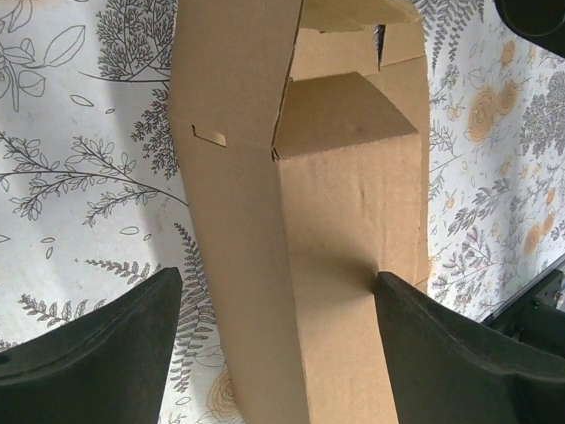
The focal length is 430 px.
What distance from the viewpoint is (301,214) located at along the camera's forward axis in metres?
0.128

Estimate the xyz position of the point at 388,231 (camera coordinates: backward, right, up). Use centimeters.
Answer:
(-14.4, 3.6, -0.7)

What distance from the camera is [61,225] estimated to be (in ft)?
0.584

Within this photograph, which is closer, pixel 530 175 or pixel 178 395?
pixel 178 395

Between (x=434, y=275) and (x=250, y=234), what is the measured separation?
0.274m

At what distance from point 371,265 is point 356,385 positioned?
4.8 centimetres

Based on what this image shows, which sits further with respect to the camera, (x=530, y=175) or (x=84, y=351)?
(x=530, y=175)

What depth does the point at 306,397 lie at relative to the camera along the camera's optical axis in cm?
15.0

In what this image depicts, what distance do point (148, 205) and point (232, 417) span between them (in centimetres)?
15.3

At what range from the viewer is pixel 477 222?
1.318 feet

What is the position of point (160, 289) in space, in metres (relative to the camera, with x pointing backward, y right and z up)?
(-0.122, -0.035, -0.022)

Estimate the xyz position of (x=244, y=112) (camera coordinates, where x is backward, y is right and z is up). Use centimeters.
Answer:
(-13.4, -1.2, 3.1)

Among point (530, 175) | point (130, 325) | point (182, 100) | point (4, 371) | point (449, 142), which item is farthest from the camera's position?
point (530, 175)

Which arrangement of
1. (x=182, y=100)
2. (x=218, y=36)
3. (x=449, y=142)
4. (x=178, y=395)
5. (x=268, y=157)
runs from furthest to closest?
(x=449, y=142) → (x=178, y=395) → (x=182, y=100) → (x=218, y=36) → (x=268, y=157)

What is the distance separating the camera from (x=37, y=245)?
0.174 meters

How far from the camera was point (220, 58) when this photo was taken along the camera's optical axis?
0.150m

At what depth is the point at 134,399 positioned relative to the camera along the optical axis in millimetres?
102

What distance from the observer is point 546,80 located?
16.41 inches

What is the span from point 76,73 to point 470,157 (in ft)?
1.020

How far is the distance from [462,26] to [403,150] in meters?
0.230

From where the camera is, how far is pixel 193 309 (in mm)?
229

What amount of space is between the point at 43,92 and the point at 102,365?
0.399 ft

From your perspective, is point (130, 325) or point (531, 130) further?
point (531, 130)
